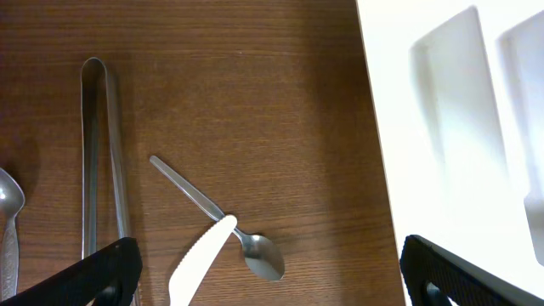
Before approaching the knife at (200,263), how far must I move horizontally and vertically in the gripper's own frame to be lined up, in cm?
6 centimetres left; 10 centimetres down
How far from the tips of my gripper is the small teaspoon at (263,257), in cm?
approximately 14 centimetres
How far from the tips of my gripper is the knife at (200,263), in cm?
approximately 15 centimetres
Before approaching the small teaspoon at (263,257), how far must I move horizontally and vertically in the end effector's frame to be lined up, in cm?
1 centimetre to the left / 10 centimetres down
